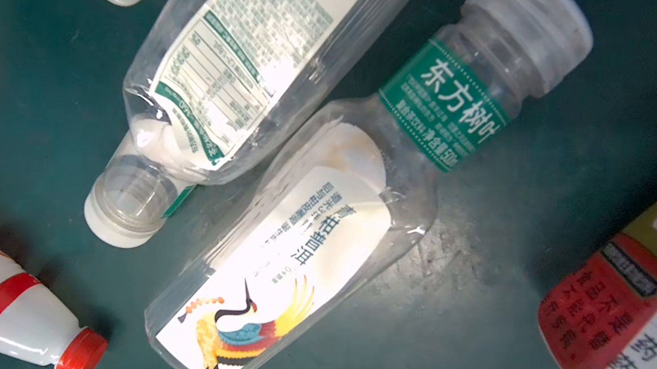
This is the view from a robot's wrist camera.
Estimate the width of the green lime label at pixel (435, 96): is it above 0.8 inches?
A) No B) Yes
B

In this wrist photo, which way must the green lime label at pixel (435, 96) be shifted sideways to sit at the horizontal centre?
A) right B) left
B

To reach the bird-label bottle at pixel (341, 211) in this image, which way should the green lime label at pixel (435, 96) go vertically?
A) down B) up
A

